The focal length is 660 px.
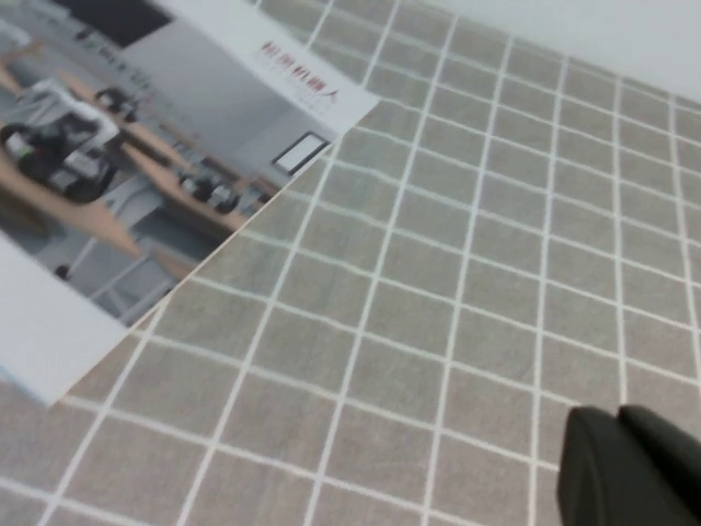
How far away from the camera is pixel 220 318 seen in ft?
1.049

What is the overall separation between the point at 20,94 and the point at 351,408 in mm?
249

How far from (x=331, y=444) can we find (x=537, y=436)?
105 millimetres

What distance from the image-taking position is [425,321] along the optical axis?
1.152 feet

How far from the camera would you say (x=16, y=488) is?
0.824ft

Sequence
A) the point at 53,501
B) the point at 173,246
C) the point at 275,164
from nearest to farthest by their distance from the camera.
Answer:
the point at 53,501, the point at 173,246, the point at 275,164

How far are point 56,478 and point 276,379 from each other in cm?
9.9

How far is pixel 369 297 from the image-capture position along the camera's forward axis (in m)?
0.351

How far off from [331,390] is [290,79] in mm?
228

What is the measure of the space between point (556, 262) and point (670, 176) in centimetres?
15.2

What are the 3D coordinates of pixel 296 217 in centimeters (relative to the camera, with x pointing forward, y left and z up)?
(37.2, 2.5, 3.1)

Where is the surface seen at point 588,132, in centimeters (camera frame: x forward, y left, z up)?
(49.6, -18.5, 10.4)

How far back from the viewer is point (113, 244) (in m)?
0.327

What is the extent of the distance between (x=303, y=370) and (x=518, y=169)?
22.6 centimetres

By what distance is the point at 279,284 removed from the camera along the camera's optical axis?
342mm

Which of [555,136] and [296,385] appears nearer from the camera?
[296,385]

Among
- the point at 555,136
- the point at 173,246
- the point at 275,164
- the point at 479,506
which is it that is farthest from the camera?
the point at 555,136

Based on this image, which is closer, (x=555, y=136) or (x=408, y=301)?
(x=408, y=301)

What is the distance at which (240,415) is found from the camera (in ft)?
0.957

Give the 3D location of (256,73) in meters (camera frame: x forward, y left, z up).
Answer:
(0.434, 0.055, 0.130)

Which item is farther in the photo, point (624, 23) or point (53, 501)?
point (624, 23)

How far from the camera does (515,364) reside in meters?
0.349

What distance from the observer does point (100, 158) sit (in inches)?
13.98
